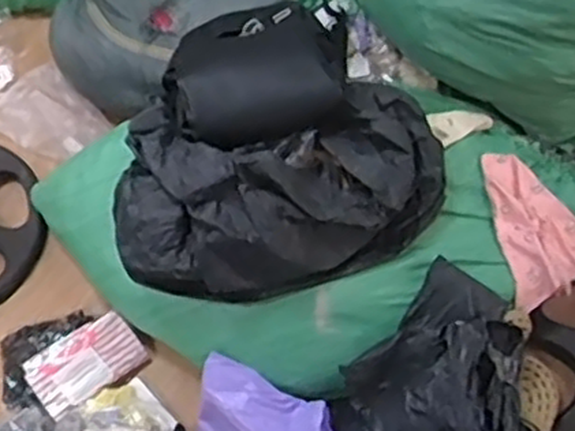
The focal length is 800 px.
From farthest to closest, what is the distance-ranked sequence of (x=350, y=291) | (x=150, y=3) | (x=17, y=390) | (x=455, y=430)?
1. (x=150, y=3)
2. (x=17, y=390)
3. (x=350, y=291)
4. (x=455, y=430)

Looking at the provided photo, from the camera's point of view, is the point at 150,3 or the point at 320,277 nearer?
the point at 320,277

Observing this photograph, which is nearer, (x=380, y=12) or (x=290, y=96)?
(x=290, y=96)

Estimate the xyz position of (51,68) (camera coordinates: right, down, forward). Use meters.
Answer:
(-0.584, -0.363, 1.982)

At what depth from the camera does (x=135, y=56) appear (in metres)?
1.776

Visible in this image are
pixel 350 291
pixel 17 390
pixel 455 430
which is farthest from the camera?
pixel 17 390

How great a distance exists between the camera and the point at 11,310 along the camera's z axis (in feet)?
5.579

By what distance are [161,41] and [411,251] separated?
744 millimetres

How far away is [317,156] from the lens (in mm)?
1438

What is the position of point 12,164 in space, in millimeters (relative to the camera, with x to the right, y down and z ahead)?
(-637, -119, 1861)

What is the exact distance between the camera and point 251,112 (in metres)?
1.421

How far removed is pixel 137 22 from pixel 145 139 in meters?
0.457

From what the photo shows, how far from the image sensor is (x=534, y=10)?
1437 mm

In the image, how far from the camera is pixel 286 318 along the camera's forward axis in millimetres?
1496

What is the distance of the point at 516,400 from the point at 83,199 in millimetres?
928

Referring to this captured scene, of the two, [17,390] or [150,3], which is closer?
[17,390]

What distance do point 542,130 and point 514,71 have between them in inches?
7.99

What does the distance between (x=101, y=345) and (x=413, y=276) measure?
65.5 cm

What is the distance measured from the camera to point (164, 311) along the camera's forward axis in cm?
154.9

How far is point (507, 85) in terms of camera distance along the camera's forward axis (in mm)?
1519

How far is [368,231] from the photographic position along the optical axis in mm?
1440

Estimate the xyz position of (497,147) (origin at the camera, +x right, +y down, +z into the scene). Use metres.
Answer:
(0.422, -0.136, 1.586)

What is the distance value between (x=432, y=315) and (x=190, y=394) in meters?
0.555
